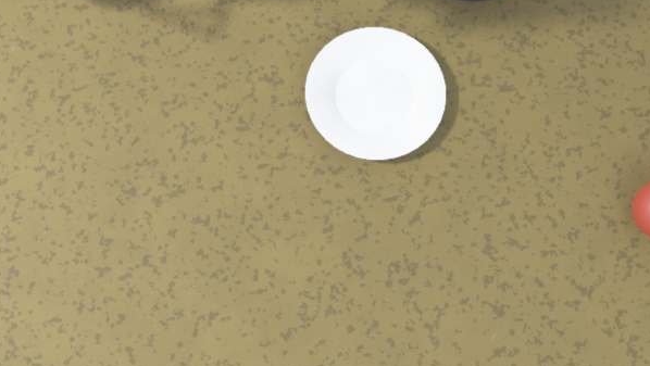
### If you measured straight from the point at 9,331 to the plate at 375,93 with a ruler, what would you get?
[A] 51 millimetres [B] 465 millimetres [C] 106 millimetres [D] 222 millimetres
[B]

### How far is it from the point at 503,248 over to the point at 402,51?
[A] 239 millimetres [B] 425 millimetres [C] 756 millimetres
[A]

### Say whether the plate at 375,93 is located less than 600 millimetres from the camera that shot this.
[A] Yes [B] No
[B]

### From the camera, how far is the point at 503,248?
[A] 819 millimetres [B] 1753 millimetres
[A]

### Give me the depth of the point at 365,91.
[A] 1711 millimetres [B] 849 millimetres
[B]

